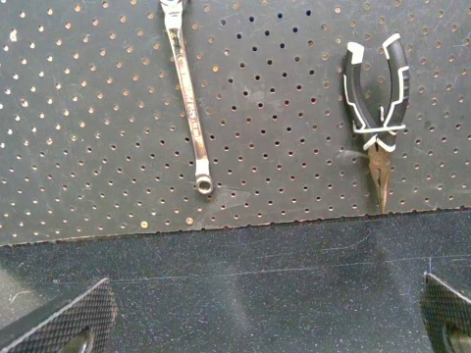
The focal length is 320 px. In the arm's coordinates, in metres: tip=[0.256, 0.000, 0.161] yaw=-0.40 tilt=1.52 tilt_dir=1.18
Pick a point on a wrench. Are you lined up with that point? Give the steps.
Wrench: pixel (188, 93)
Where the gripper would land if lowered vertically: below the image
Offset right in the image ~ -0.081 m
Offset up in the image ~ 0.225 m
Image right, in the arm's axes = (cos(yaw), sin(yaw)) = (cos(-0.40), sin(-0.40)) = (0.921, -0.389)
Image up, in the arm's axes = (-sin(yaw), cos(yaw)) = (0.389, 0.921)
Move = offset right * image right + offset up * image up = -0.081 * (0.921, -0.389) + 0.225 * (0.389, 0.921) = (0.013, 0.239) m
Target = tip + move = (0.256, 0.000) + (0.013, 0.239) = (0.269, 0.239) m
Distance to move = sqrt(0.013**2 + 0.239**2) = 0.239 m
Lined up (within 0.02 m)? 0.239 >= 0.02, so no
